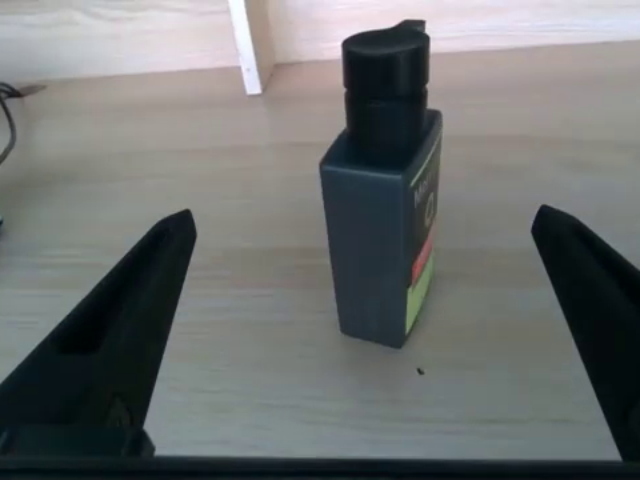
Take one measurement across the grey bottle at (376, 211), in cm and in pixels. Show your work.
True size ~ 14.0 cm
Edge pixels: (369, 340), (388, 29)
Size in the image = sqrt((388 - 369)**2 + (340 - 29)**2) = 312 px
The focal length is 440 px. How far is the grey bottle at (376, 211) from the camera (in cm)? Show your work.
Depth = focal length * true size / size in the image = 440 * 14.0 / 312 = 19.7 cm
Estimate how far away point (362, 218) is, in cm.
17.2
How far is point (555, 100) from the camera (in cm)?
38.2
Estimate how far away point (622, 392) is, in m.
0.08
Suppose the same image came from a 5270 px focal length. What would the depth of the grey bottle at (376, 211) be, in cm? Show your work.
Depth = focal length * true size / size in the image = 5270 * 14.0 / 312 = 236.5 cm
